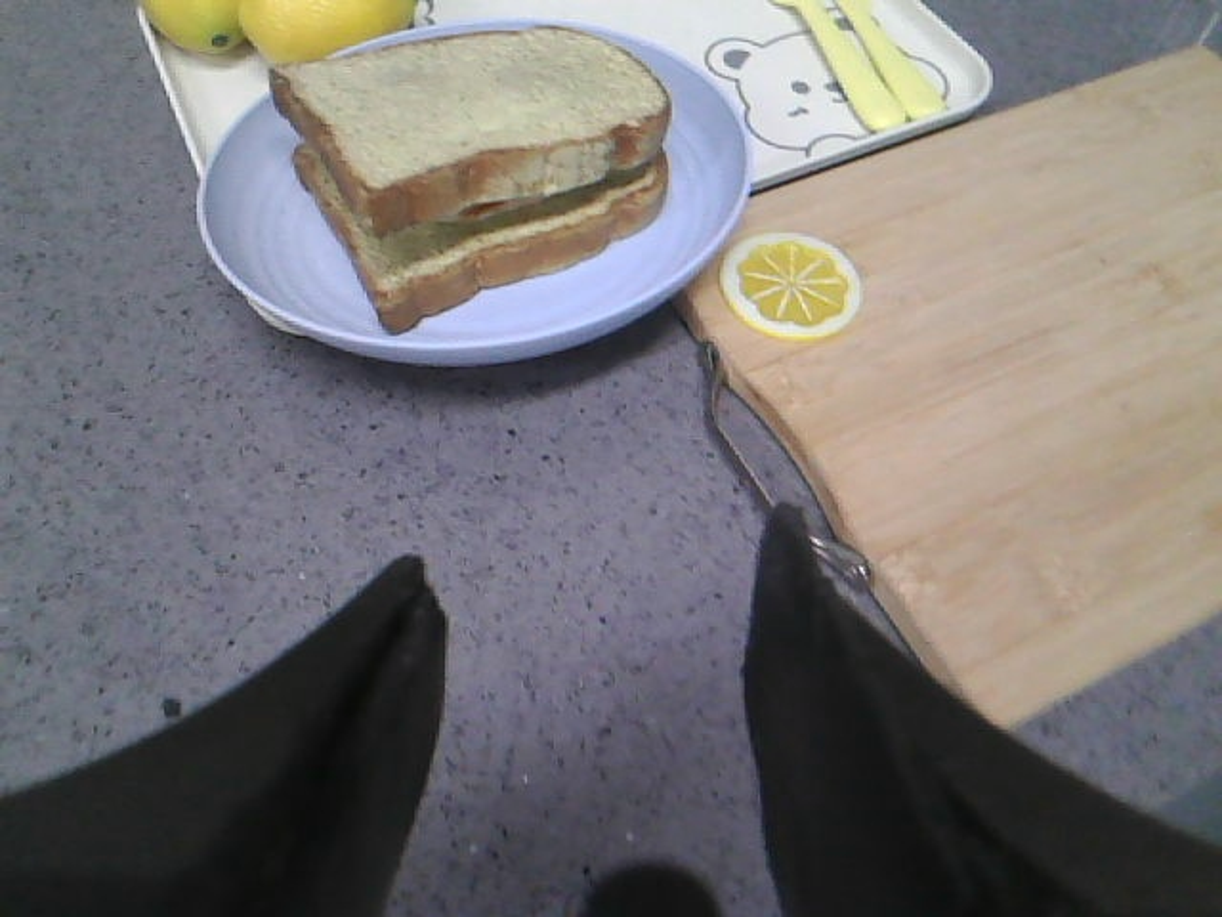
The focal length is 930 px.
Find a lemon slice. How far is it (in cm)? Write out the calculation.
Position in the image: (793, 285)
Edges: (717, 280), (862, 293)
Size in pixels = √((862 - 717)² + (293 - 280)²) = 146 px
Physical size ≈ 6.0 cm
Distance from the camera = focal length × physical size / size in pixels = 930 × 6.0 / 146 = 38.2 cm
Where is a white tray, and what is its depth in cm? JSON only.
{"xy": [965, 65], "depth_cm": 48.7}
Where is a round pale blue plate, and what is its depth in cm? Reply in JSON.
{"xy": [270, 230], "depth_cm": 39.6}
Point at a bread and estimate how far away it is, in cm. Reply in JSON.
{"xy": [468, 106], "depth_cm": 35.8}
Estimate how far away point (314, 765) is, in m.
0.078
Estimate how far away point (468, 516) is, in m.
0.342
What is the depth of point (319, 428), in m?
0.362
